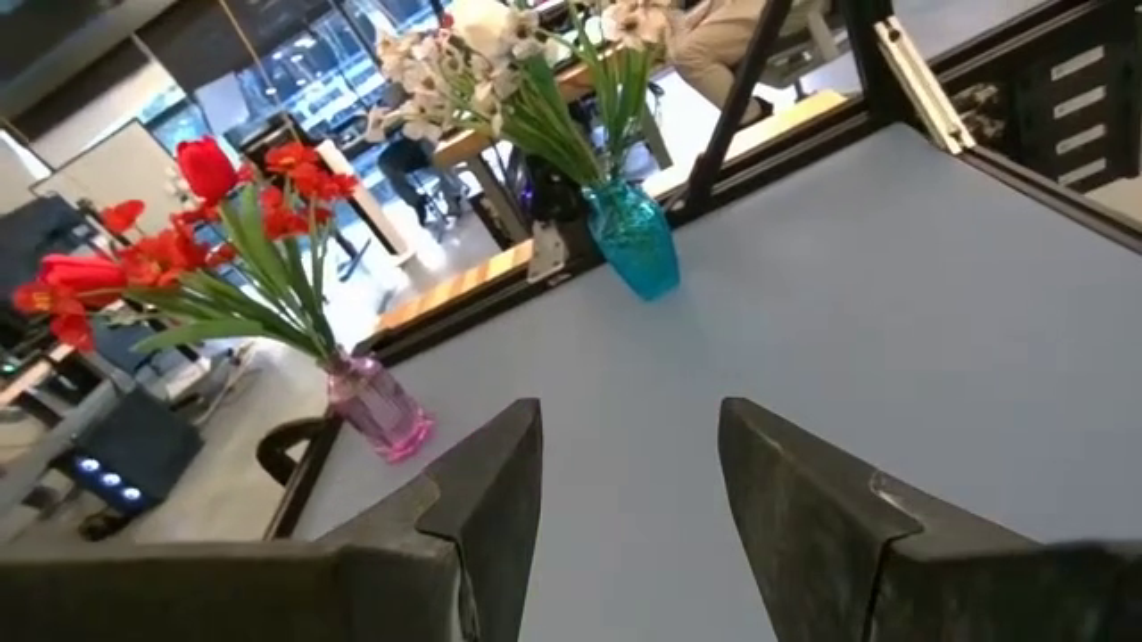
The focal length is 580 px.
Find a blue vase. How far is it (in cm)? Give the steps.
Location: (628, 223)
Edges: (607, 184), (662, 292)
Apparent span = sqrt((662 - 607)^2 + (292 - 184)^2) = 121 px
True span ≈ 11.9 cm
Distance from the camera = focal length * true span / apparent span = 580 * 11.9 / 121 = 57.0 cm
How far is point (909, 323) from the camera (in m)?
0.399
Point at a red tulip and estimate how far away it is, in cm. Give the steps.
Location: (204, 163)
Edges: (187, 180), (226, 155)
Apparent span = sqrt((226 - 187)^2 + (180 - 155)^2) = 46 px
True span ≈ 3.4 cm
Distance from the camera = focal length * true span / apparent span = 580 * 3.4 / 46 = 42.9 cm
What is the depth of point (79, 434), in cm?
292.2
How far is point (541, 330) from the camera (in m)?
0.645
